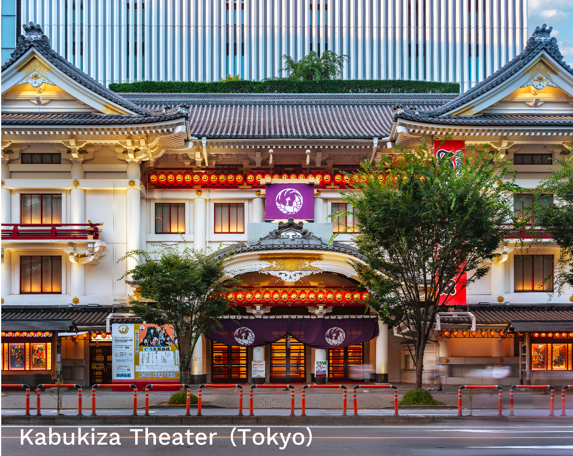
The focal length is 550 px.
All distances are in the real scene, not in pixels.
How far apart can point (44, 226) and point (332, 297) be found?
12891 millimetres

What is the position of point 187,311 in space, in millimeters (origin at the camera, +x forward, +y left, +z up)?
(18609, 3349, -2810)

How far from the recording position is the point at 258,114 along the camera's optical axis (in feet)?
99.7

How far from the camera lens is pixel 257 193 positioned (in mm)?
26094

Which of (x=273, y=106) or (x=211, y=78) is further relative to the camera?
(x=211, y=78)

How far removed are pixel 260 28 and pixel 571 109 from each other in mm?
38515

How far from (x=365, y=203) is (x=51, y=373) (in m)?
14.6

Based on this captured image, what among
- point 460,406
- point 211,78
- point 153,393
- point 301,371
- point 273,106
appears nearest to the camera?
point 460,406

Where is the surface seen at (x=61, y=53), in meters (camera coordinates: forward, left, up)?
(55.78, 22.76, 17.60)

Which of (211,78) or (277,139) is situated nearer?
(277,139)

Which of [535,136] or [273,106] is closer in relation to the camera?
[535,136]

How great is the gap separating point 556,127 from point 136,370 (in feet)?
66.0

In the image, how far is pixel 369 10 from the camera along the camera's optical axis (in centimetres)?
5756

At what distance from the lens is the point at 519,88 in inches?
1005

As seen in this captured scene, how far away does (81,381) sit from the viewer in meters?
24.4

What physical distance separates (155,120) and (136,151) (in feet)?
8.49

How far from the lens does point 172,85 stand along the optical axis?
38750 mm

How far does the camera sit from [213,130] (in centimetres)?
2692

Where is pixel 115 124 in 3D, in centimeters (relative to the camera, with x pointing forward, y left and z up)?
(2278, 707, 426)

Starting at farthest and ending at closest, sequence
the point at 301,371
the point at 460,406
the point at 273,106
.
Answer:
1. the point at 273,106
2. the point at 301,371
3. the point at 460,406

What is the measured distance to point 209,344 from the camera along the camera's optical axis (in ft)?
86.5

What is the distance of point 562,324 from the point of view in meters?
22.5

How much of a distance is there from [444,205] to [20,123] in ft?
56.0
